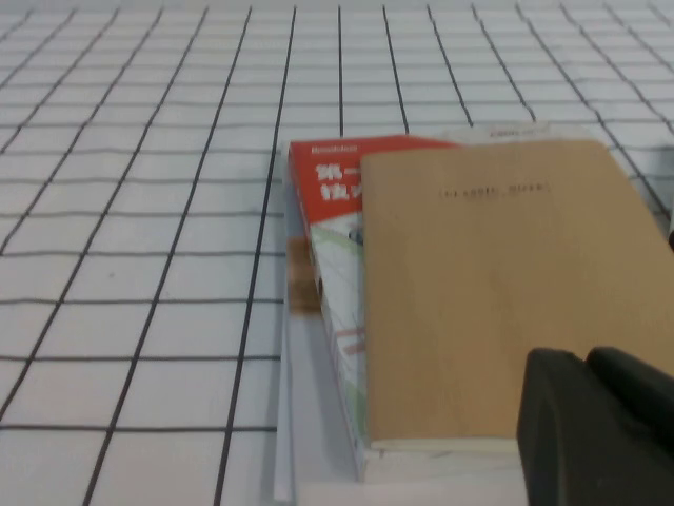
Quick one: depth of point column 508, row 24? Approximately 64.5 centimeters
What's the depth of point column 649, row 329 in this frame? Approximately 25.5 centimeters
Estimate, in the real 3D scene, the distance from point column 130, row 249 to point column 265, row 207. Approximately 8.3 centimeters
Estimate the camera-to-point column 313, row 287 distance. Approximately 30.9 centimeters
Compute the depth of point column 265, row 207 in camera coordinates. Approximately 39.0 centimeters
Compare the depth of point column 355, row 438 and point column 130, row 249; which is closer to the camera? Point column 355, row 438
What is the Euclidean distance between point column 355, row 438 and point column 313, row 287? Approximately 9.7 centimeters
